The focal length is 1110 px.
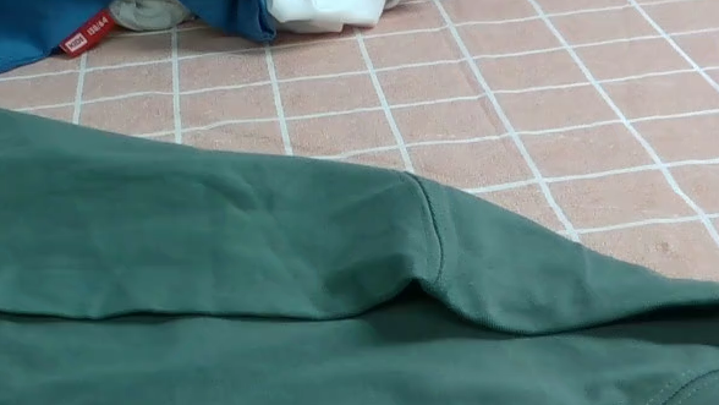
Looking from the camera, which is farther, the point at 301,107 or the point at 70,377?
the point at 301,107

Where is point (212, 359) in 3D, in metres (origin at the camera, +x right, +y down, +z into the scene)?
(-0.049, 0.052, 0.362)

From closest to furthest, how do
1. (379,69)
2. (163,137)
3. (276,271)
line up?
1. (276,271)
2. (163,137)
3. (379,69)

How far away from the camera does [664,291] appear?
36.4 cm

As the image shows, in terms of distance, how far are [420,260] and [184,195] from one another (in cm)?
10.5

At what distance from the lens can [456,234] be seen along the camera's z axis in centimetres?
38.4

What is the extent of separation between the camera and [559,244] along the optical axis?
39.7 centimetres

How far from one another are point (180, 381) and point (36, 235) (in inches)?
4.04

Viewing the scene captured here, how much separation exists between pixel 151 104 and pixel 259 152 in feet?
0.24

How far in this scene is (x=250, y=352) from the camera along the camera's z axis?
1.194 feet

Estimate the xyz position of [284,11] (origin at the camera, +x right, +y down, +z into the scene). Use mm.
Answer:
(-38, -96, 562)

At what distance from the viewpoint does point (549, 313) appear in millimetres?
372

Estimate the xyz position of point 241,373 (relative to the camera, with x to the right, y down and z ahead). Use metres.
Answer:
(-0.038, 0.055, 0.355)

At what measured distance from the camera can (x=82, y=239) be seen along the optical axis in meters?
0.41

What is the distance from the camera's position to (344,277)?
1.267 feet

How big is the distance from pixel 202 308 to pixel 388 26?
0.850ft

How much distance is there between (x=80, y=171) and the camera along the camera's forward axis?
0.43 metres

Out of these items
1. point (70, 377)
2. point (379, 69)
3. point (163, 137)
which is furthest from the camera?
point (379, 69)

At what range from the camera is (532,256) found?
1.279ft

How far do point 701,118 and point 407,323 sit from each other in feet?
0.63

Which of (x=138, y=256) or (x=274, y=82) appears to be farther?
(x=274, y=82)

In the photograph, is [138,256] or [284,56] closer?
[138,256]

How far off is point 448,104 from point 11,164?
19.8 centimetres
